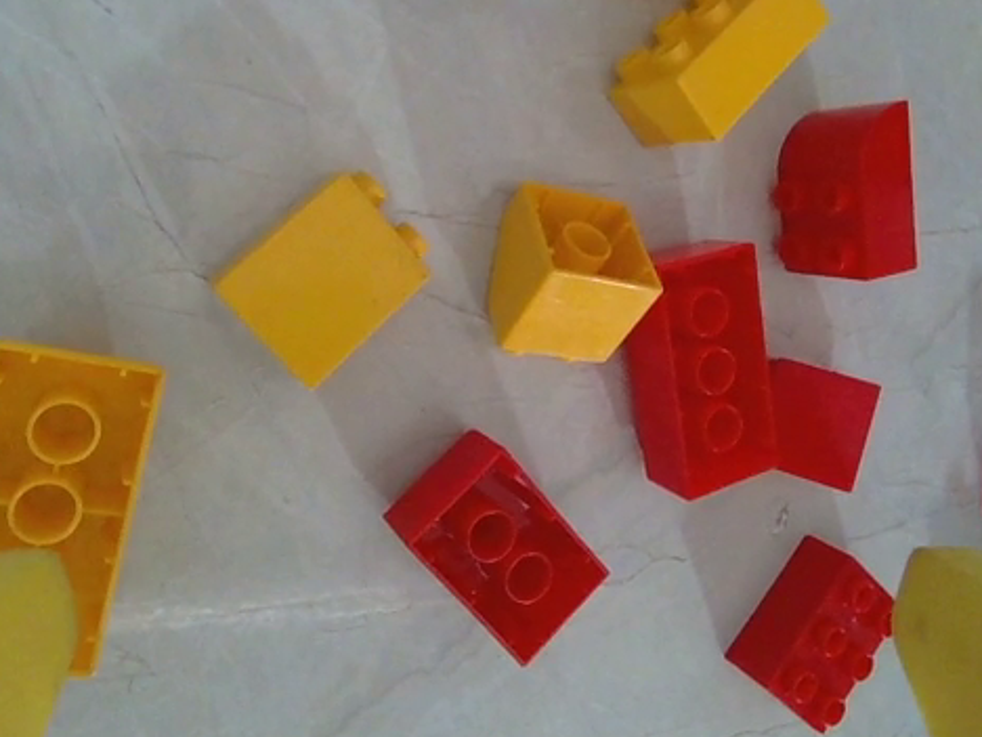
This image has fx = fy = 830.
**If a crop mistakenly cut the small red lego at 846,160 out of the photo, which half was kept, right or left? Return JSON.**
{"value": "left"}

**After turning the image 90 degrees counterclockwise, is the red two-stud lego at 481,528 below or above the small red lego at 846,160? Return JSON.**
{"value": "below"}

